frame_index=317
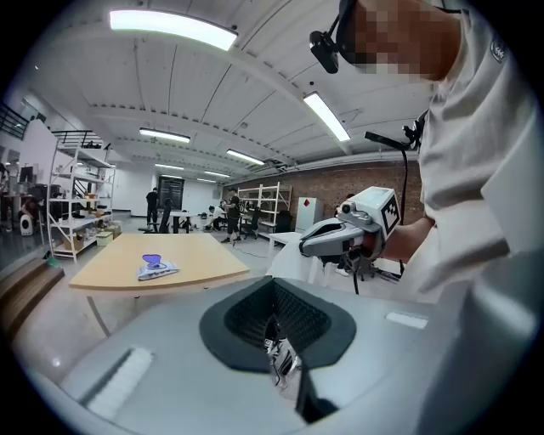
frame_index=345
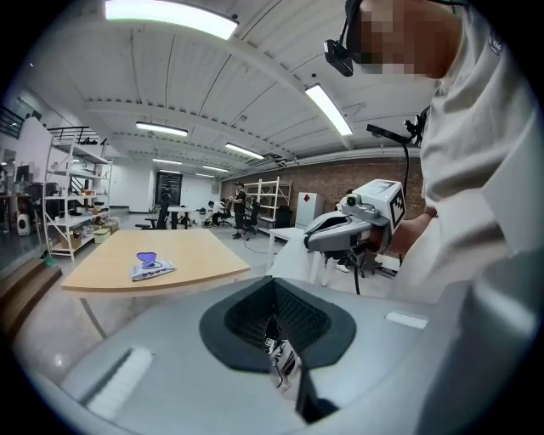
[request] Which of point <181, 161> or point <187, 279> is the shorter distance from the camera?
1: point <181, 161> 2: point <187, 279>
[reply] 2: point <187, 279>
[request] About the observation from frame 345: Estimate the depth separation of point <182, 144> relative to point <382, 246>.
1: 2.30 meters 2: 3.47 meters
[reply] 2: 3.47 meters
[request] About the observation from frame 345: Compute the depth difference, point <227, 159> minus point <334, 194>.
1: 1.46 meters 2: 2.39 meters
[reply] 1: 1.46 meters
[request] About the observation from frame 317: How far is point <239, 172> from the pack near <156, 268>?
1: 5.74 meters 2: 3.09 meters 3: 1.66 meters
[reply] 1: 5.74 meters
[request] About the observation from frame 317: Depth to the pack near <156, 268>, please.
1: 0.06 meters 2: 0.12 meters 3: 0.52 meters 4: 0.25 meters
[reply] 3: 0.52 meters
